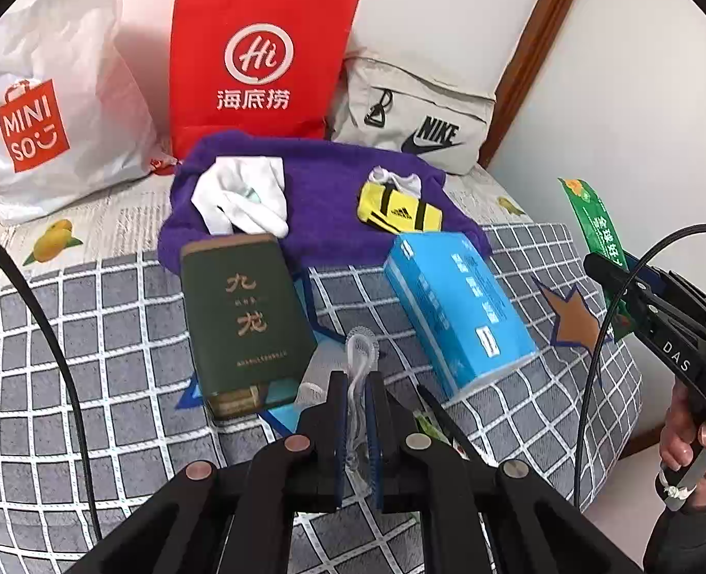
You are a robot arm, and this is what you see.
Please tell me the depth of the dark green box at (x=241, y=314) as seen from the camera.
Approximately 7.6 in
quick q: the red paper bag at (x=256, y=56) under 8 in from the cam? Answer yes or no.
No
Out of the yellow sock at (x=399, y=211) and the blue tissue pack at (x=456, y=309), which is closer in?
The blue tissue pack
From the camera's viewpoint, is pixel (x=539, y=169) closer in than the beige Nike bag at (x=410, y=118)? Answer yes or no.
No
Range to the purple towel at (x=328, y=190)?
Approximately 15.9 in
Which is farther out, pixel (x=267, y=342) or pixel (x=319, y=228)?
Pixel (x=319, y=228)
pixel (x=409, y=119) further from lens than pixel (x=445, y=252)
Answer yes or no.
Yes
